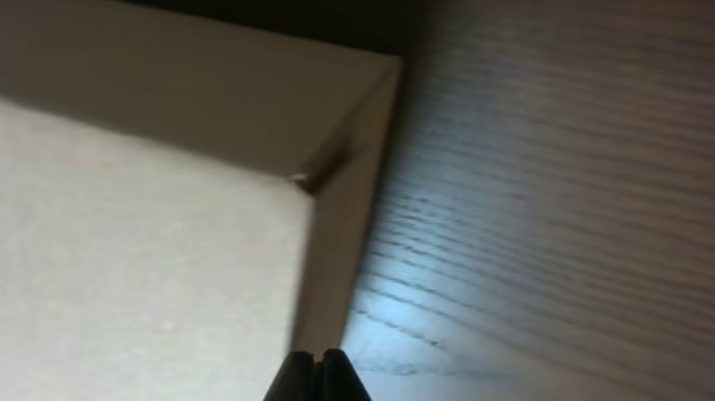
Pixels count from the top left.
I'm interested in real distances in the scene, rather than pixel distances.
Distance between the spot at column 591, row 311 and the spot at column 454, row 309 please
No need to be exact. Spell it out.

Five centimetres

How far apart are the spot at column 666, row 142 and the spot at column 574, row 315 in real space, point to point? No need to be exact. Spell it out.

Seven centimetres

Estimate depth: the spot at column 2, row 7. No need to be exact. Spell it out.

Sixteen centimetres

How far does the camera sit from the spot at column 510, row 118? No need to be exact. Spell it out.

Seventeen centimetres

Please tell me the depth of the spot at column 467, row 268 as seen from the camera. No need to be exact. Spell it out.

Nineteen centimetres

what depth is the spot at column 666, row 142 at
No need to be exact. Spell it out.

Sixteen centimetres

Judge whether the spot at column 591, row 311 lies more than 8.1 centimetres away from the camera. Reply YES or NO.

YES

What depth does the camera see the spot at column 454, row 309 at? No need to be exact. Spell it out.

Twenty centimetres

